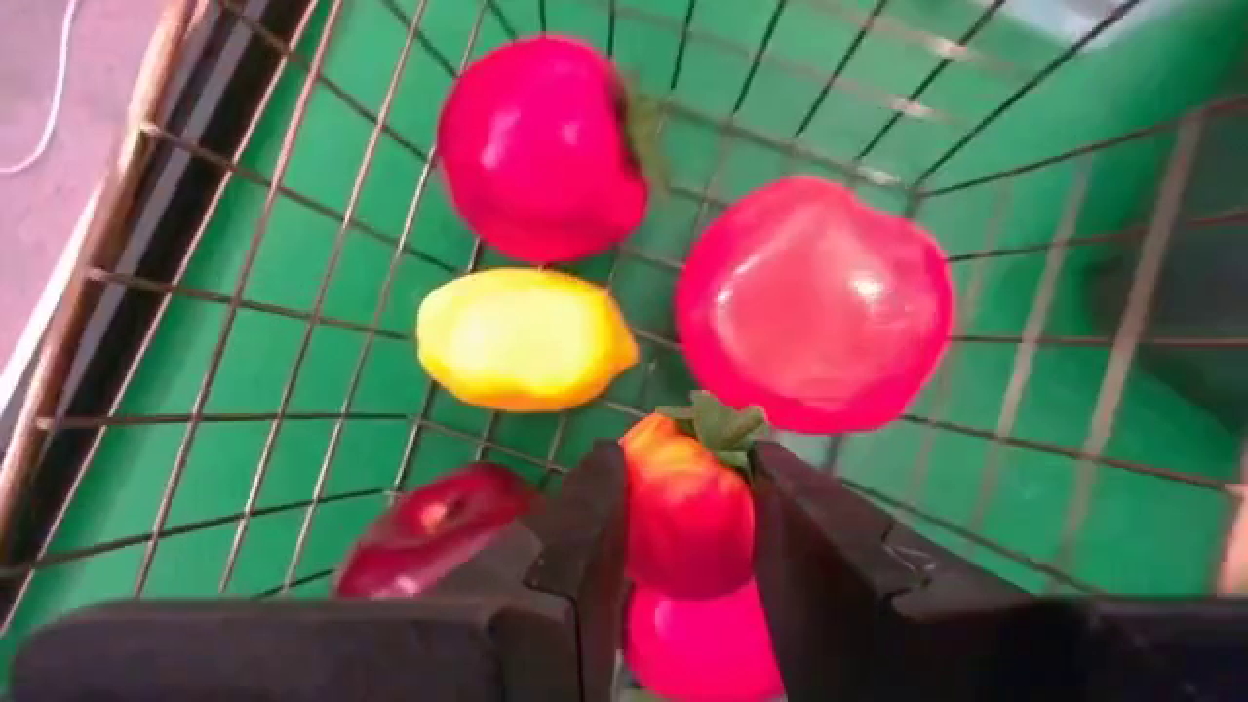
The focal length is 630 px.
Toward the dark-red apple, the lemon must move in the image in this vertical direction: down.
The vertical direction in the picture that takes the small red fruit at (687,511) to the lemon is up.
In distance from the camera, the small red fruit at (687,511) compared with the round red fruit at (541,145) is closer.
